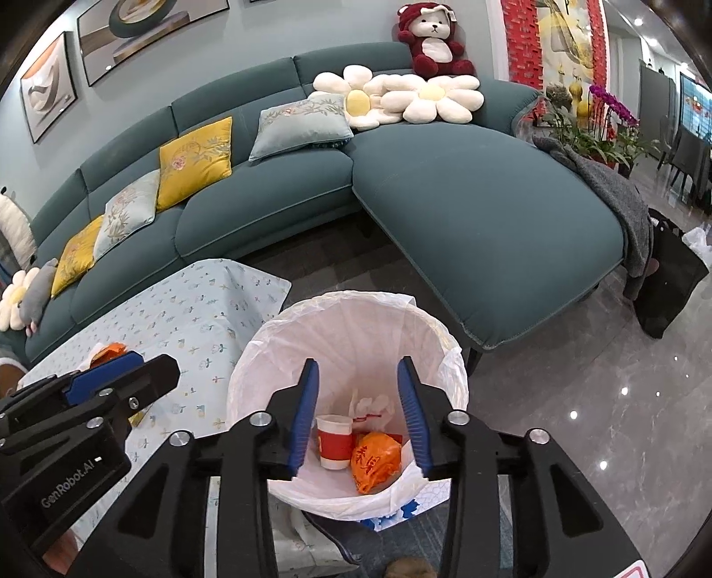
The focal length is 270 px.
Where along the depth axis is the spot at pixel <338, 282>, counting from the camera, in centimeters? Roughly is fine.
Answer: It's roughly 103 cm from the lens.
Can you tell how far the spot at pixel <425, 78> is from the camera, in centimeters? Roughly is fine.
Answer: That's 119 cm.
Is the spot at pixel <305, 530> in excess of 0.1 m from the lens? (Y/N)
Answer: Y.
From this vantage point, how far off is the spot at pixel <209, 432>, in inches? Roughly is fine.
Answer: It's roughly 10 in from the lens.
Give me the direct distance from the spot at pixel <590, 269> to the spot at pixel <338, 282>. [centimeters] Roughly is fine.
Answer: They're about 83 cm apart.
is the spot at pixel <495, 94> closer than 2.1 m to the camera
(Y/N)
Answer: Y.
